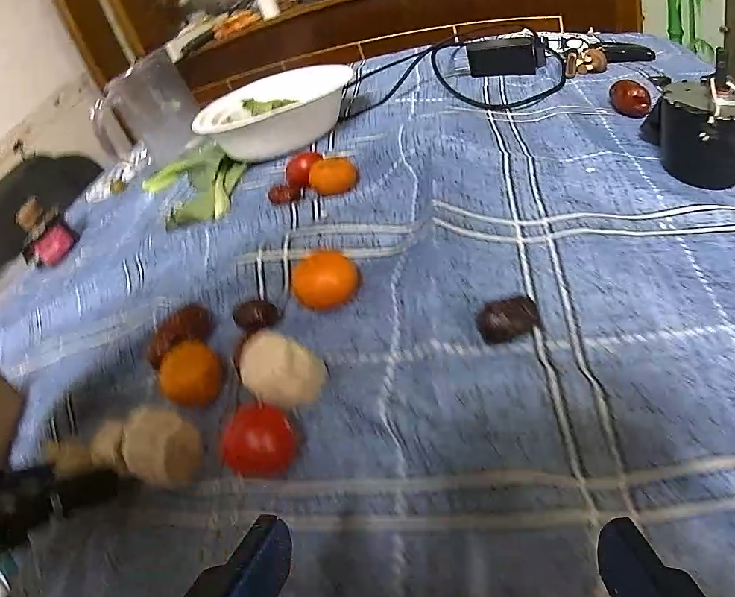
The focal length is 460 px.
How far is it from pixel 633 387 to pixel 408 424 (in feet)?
0.291

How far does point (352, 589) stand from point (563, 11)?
36.51 inches

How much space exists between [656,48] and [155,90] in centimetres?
54.8

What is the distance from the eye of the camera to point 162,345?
0.772ft

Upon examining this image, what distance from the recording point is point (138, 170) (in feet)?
1.951

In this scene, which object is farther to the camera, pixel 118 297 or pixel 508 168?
pixel 118 297

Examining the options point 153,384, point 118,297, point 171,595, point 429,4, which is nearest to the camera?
point 171,595

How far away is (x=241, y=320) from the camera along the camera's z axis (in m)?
0.242

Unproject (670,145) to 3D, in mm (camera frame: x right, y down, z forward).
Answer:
(177, -105, 227)

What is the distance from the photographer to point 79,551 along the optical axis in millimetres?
184

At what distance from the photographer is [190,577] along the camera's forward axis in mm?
157

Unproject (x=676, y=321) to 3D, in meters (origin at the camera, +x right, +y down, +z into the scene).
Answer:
(0.131, 0.004, 0.165)

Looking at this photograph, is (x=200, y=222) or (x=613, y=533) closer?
(x=613, y=533)

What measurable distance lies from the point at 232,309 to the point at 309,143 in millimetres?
194

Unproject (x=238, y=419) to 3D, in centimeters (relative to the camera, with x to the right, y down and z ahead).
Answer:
(-5.3, 4.6, 17.5)

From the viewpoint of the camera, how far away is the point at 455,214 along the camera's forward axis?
9.38 inches

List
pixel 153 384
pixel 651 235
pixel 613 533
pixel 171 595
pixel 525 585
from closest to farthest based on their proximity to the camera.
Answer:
pixel 613 533 → pixel 525 585 → pixel 171 595 → pixel 651 235 → pixel 153 384

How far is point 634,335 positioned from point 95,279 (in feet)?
1.431

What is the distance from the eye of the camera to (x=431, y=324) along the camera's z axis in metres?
0.200

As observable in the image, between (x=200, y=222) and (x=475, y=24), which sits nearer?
(x=200, y=222)

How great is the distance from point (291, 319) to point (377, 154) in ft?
0.465

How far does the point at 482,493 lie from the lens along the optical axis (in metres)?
0.142

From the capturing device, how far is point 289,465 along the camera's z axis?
179 mm
